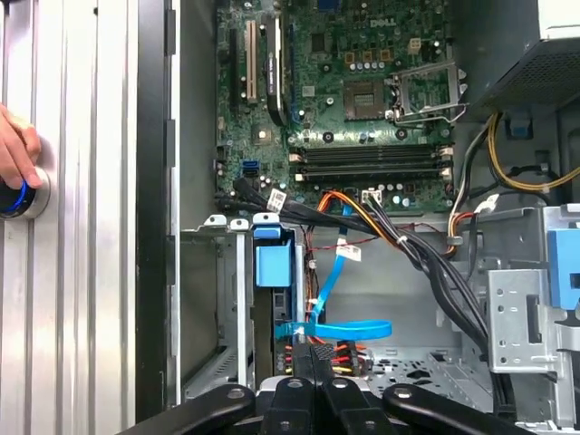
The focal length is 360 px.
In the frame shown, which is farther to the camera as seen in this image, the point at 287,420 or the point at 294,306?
the point at 294,306

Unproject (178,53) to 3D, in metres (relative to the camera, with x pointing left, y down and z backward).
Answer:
(0.074, -0.112, -0.239)

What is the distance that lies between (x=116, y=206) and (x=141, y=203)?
0.219m

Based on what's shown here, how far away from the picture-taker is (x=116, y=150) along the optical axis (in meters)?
0.423

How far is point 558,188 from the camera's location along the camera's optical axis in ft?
1.147

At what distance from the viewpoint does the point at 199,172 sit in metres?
0.325

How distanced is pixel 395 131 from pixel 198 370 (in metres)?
0.296

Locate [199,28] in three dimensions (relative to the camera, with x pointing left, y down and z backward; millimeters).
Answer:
(81, -178, -329)

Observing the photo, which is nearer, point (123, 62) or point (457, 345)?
point (457, 345)

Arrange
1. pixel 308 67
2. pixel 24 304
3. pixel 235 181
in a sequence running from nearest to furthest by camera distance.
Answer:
pixel 235 181
pixel 308 67
pixel 24 304

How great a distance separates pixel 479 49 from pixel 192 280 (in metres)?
0.322

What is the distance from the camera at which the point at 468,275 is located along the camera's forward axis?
28.5 centimetres

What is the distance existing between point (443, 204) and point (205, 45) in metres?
0.285

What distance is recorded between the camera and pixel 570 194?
0.336m

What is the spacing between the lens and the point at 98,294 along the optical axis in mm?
414

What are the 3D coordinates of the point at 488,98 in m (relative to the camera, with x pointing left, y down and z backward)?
(-0.176, -0.108, -0.312)

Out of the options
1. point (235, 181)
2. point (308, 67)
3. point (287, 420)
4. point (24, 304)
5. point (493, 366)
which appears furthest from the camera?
point (24, 304)

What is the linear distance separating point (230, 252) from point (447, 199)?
232 mm

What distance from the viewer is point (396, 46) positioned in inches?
14.71

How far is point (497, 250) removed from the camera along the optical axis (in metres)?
0.273

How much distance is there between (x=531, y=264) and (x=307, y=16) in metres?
0.325

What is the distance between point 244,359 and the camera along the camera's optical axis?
0.236 metres

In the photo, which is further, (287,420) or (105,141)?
(105,141)
